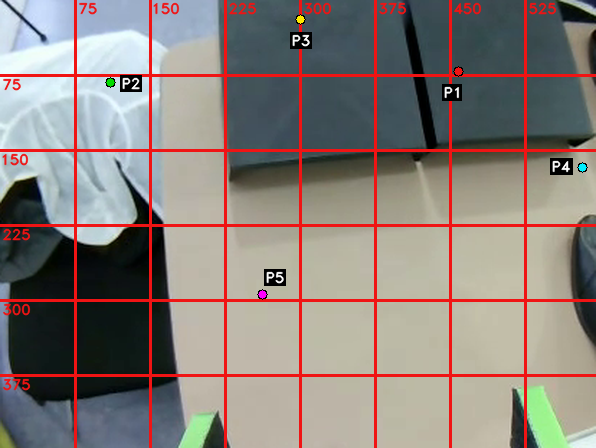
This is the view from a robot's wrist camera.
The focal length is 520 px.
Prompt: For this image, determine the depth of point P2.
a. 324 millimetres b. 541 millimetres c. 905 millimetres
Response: c.

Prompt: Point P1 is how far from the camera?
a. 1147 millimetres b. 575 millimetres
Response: b.

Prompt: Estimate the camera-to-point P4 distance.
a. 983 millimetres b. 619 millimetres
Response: b.

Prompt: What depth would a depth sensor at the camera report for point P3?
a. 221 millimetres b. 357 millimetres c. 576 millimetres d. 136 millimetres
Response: c.

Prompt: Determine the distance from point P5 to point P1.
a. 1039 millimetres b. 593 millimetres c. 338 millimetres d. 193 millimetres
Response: c.

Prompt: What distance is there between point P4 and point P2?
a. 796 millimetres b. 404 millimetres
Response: a.

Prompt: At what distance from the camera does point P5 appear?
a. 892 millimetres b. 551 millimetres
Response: b.

